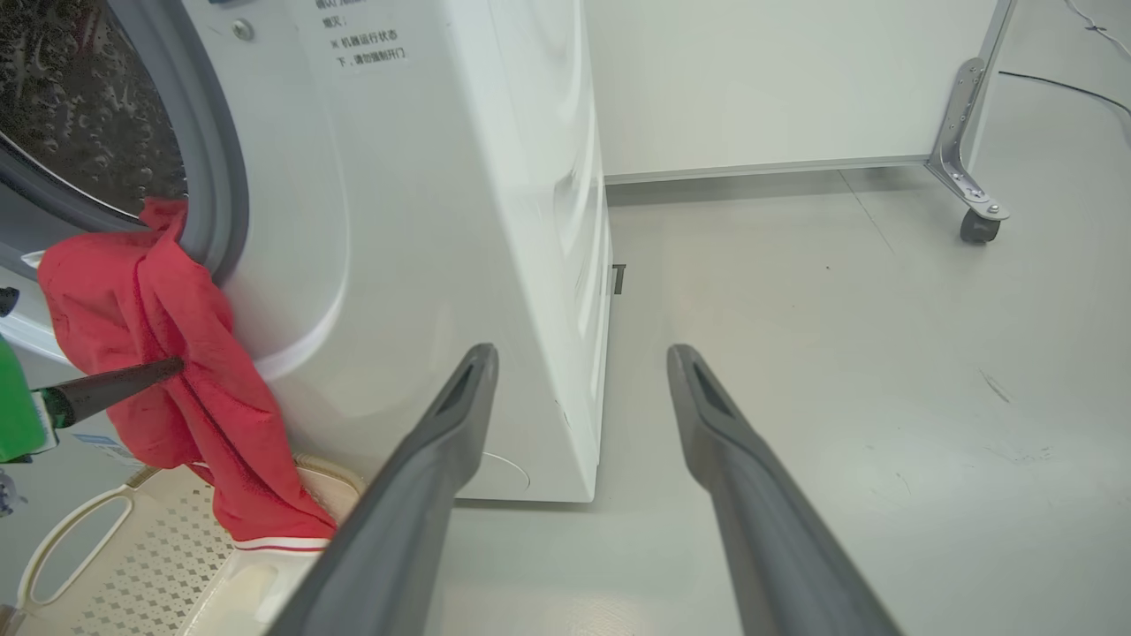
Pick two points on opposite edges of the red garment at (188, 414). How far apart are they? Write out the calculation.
Physical size ≈ 22.8 cm
Endpoints: (104, 233), (248, 543)
Size in pixels = √((248 - 104)² + (543 - 233)²) = 342 px
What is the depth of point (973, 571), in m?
0.312
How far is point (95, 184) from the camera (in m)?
0.377
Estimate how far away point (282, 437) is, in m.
0.307
